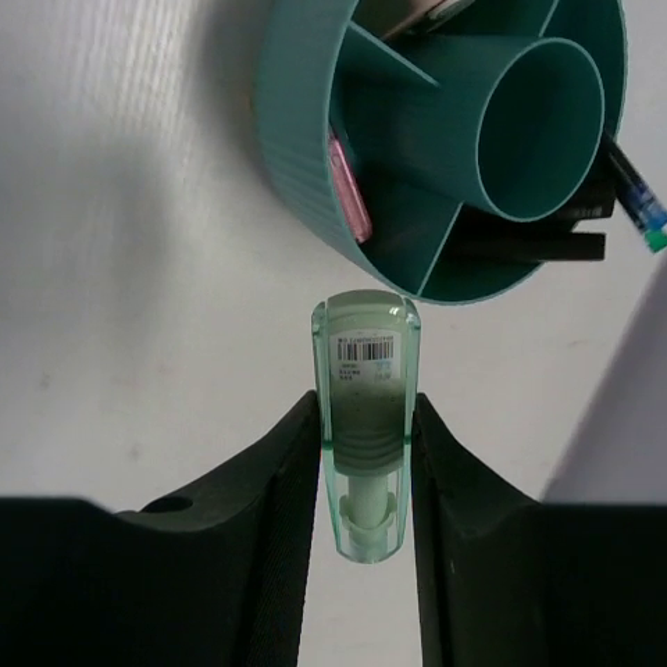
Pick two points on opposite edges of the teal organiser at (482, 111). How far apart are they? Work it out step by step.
Actual size ≈ 13.3 cm
Opposite edges: (263, 152), (596, 152)
Size in the image = 596 - 263 = 333 px
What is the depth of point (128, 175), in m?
0.23
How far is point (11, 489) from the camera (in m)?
0.27
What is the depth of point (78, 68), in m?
0.21
